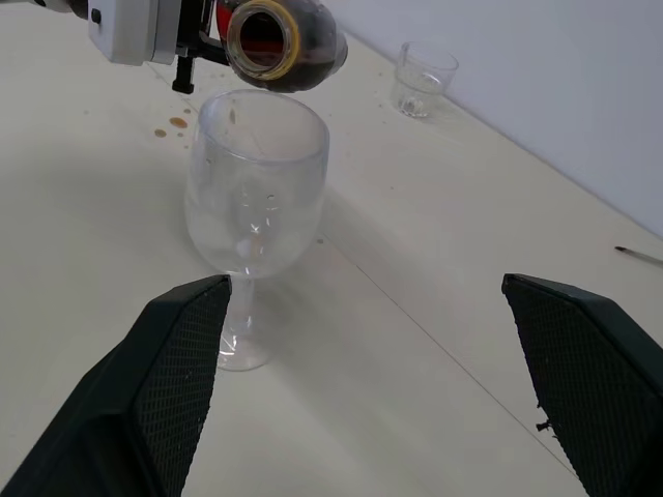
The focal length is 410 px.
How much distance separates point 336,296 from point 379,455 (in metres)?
0.127

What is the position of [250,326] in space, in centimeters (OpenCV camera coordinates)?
(-5.6, 6.0, 30.9)

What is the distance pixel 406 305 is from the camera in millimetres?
361

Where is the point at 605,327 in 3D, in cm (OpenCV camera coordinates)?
(4.8, 1.4, 6.9)

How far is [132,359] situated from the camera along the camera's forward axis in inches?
2.49

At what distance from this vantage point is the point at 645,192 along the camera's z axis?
1.712 feet

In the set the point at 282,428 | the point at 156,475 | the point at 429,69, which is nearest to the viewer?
the point at 156,475

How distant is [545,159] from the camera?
0.597m

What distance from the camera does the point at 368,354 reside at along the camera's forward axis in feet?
1.050

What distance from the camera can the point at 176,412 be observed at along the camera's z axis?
0.229ft

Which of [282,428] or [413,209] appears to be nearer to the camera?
[282,428]

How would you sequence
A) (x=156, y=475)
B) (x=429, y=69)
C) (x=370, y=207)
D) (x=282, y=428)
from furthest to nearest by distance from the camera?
(x=429, y=69) → (x=370, y=207) → (x=282, y=428) → (x=156, y=475)

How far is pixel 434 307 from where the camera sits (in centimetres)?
36.7

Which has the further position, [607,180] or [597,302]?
[607,180]

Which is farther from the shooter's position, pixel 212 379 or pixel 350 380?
pixel 350 380

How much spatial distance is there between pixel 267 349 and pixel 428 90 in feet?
1.439

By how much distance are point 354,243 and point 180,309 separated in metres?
0.326

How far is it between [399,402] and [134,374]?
0.890ft

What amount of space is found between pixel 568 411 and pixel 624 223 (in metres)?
0.579

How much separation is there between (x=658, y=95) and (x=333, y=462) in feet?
1.775

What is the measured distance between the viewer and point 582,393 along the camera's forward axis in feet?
0.239

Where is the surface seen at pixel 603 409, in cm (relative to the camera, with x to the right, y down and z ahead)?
(4.7, 2.7, 6.8)

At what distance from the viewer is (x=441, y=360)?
1.089ft
